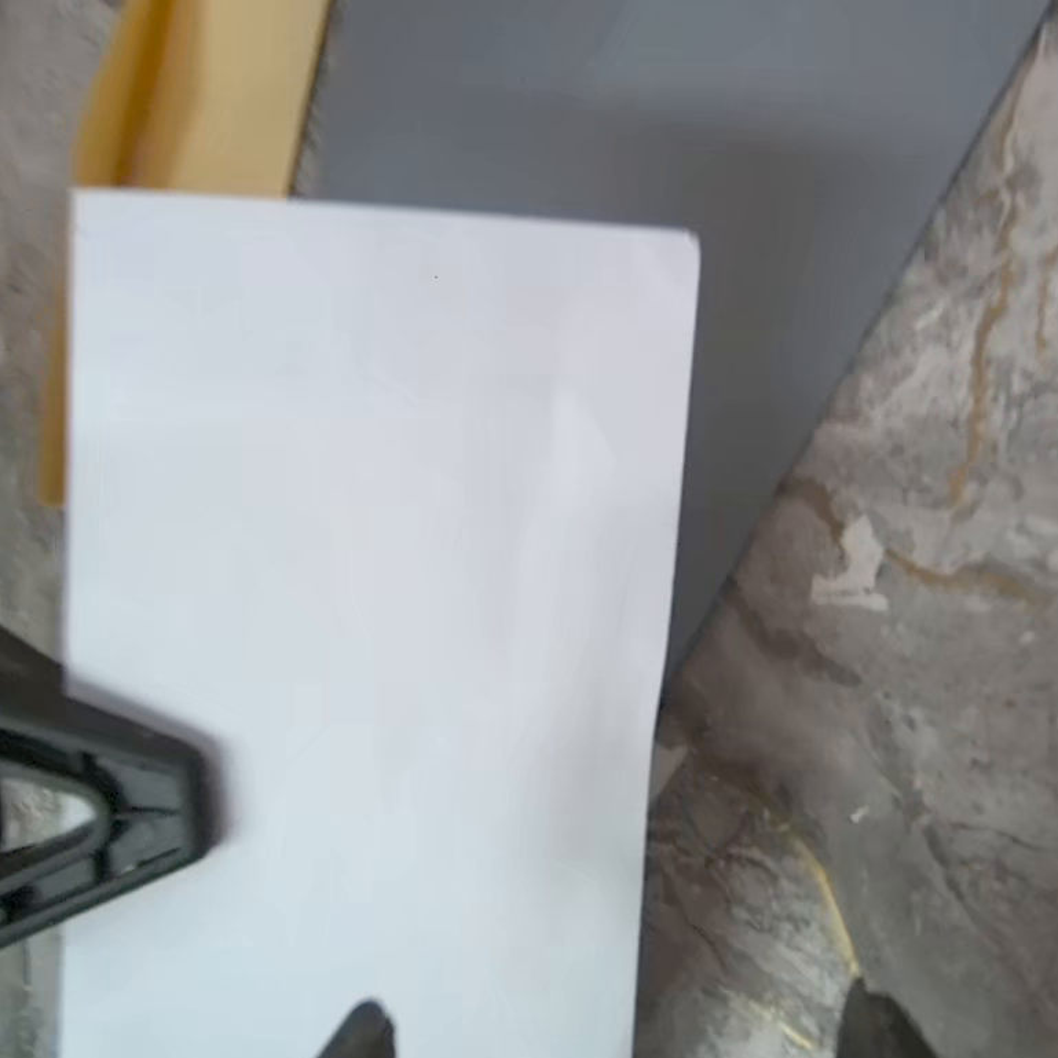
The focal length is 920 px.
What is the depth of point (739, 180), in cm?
16.6
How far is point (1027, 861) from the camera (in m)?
0.121
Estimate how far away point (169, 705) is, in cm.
11.8
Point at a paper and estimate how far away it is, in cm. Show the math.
Pixel: (363, 640)
Opposite edges: (68, 668), (652, 715)
Apparent size = √((652 − 68)² + (715 − 668)²) = 586 px
Actual size ≈ 7.5 cm
Distance from the camera = focal length × actual size / apparent size = 920 × 7.5 / 586 = 11.8 cm
